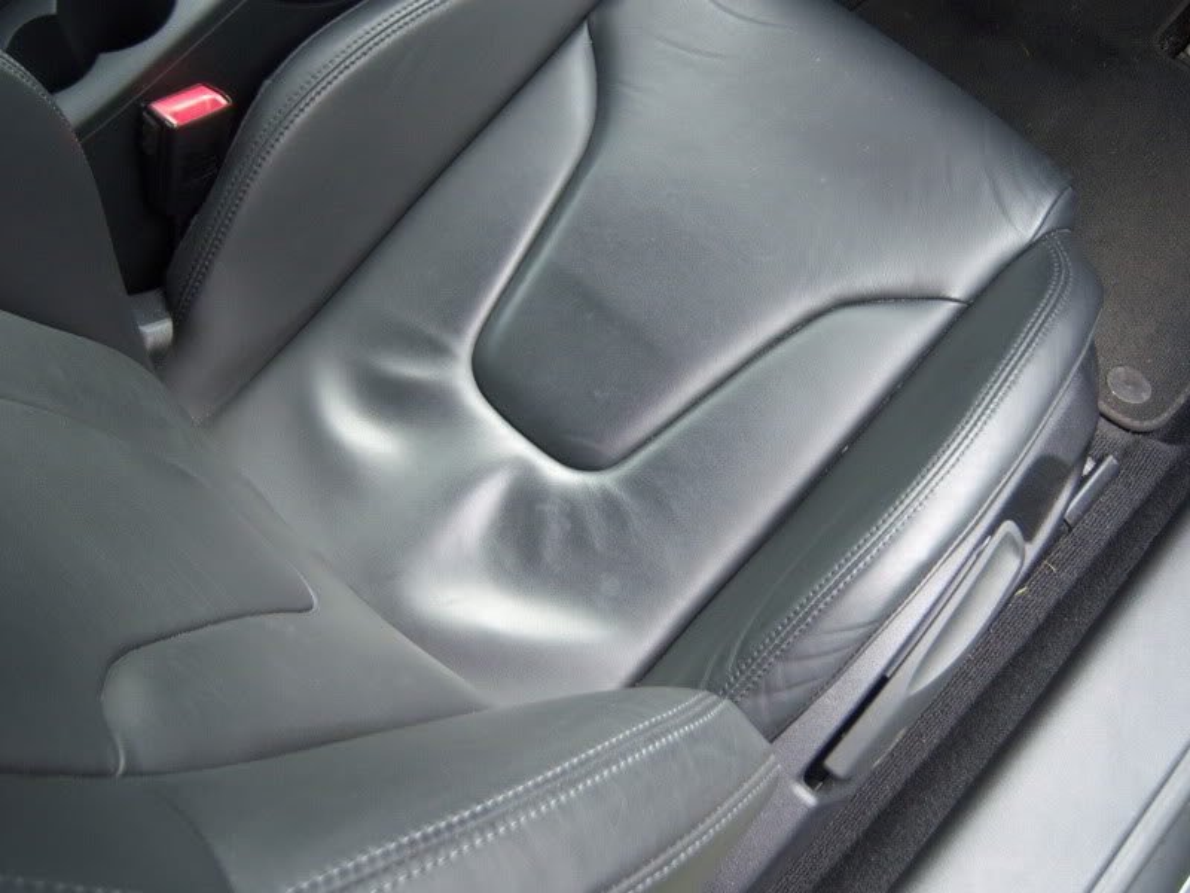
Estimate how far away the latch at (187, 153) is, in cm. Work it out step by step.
Edges: (192, 85), (182, 222)
Actual span ≈ 9.2 cm
Span in the image = √((192 − 182)² + (222 − 85)²) = 137 px
Focal length ≈ 1240 px
Depth = focal length × actual span ÷ span in the image = 1240 × 9.2 ÷ 137 = 83.3 cm
